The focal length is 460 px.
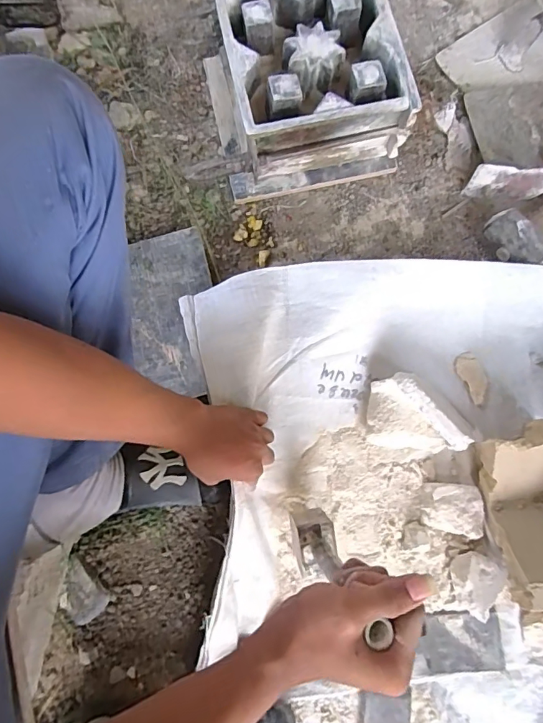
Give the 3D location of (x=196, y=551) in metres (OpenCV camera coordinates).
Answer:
(-0.098, 0.241, 0.626)

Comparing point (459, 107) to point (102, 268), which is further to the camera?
point (459, 107)

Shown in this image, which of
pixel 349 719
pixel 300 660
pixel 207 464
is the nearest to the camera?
pixel 300 660

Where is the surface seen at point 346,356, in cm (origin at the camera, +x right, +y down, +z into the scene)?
(10.3, -1.2, 64.3)

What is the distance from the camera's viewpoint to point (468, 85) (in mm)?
704

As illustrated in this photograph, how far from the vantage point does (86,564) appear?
0.602 metres

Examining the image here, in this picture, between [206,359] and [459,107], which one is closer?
[206,359]

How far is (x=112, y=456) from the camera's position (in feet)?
1.742

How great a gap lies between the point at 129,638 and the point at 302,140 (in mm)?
682

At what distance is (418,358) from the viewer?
0.667 m

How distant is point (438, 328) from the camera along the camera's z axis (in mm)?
661

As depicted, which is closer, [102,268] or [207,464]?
[102,268]

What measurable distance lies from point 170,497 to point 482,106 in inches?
28.77

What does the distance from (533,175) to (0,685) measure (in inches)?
32.99

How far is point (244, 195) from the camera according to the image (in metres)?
0.669

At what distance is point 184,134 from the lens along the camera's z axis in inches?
27.66

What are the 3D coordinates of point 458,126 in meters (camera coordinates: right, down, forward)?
(0.290, -0.369, 0.686)

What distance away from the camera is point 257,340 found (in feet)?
1.921

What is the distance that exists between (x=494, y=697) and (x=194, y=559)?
0.399 meters

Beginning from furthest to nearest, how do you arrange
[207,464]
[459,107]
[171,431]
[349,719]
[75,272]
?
[459,107] → [349,719] → [207,464] → [171,431] → [75,272]

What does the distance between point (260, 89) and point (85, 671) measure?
795 mm

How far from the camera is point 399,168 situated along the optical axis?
2.267ft

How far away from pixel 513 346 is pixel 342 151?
0.375m
